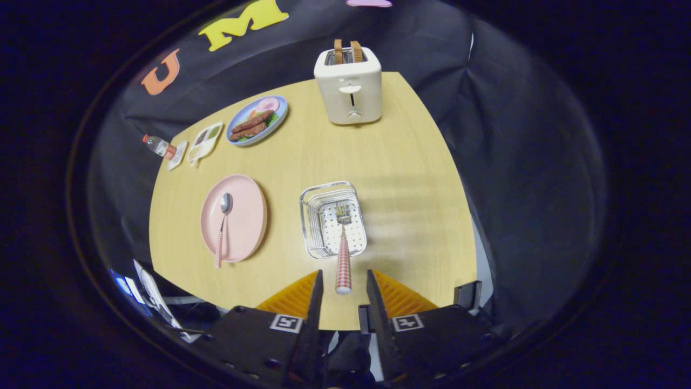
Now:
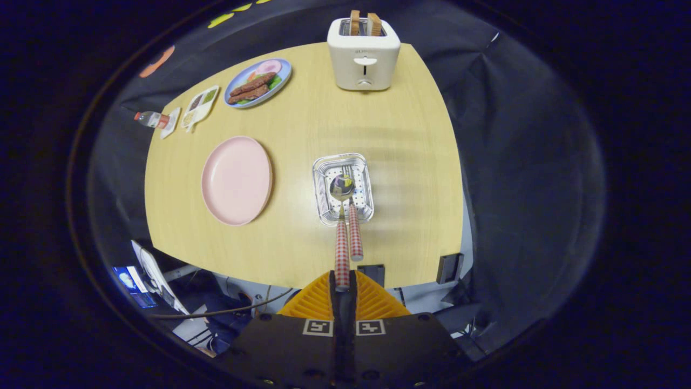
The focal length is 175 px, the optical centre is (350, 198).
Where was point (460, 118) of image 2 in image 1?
[459, 145]
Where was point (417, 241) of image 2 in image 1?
[426, 277]
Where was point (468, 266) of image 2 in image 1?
[488, 293]
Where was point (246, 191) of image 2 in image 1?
[243, 228]
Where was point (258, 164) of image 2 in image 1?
[253, 203]
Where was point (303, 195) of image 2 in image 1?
[298, 234]
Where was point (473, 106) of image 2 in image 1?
[469, 130]
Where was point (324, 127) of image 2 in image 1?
[319, 164]
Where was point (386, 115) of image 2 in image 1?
[380, 147]
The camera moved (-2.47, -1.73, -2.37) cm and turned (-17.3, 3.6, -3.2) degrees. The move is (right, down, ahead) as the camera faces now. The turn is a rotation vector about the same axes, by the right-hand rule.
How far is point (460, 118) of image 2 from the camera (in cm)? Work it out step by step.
Match in image 1: (459, 145)
Lens distortion: too large to triangulate
Depth by eye ~ 73.6 cm
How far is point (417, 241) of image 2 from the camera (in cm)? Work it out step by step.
Match in image 1: (426, 277)
Lens distortion: too large to triangulate
Depth by eye ~ 31.5 cm
